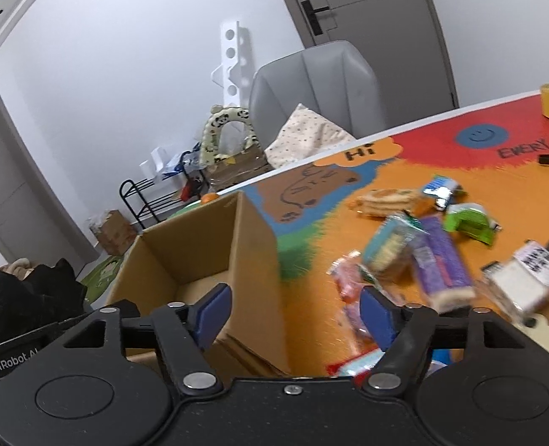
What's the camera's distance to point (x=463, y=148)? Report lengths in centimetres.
41.4 cm
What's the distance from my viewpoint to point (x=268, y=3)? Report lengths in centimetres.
154.9 cm
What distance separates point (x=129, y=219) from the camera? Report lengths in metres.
2.562 m
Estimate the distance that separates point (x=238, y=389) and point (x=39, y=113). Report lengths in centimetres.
295.9 cm
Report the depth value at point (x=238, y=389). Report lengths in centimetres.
5.7 cm
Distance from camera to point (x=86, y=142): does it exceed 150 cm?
yes
